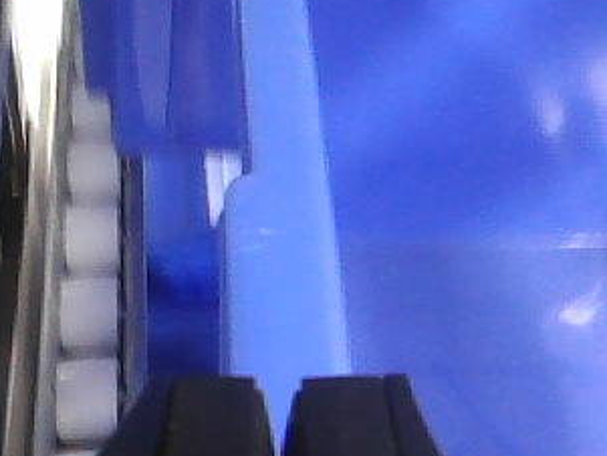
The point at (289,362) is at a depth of 19.4 centimeters.
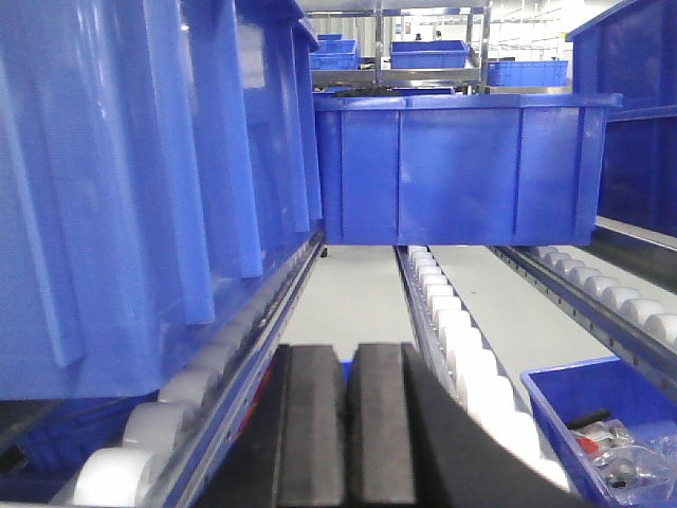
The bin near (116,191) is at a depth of 18.8 centimeters.
